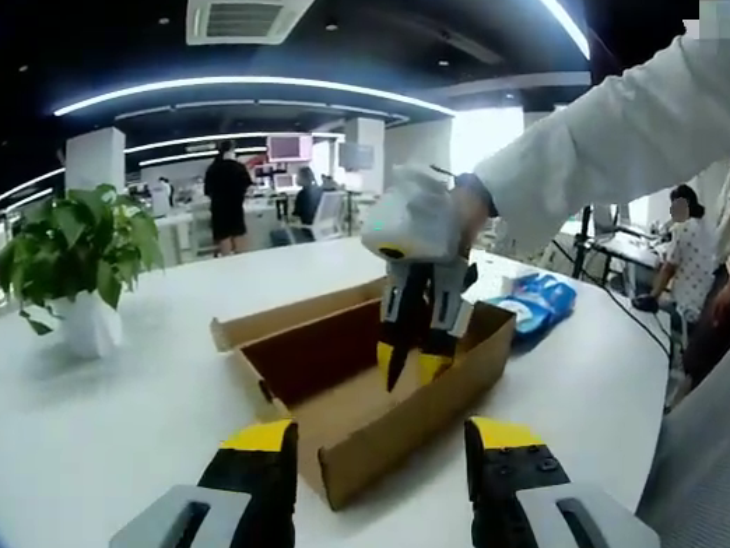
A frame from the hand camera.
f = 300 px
camera range to pixel 193,245 ... 2707mm.
pixel 388,537 depth ... 157mm.
pixel 336,403 range from camera ... 312mm.
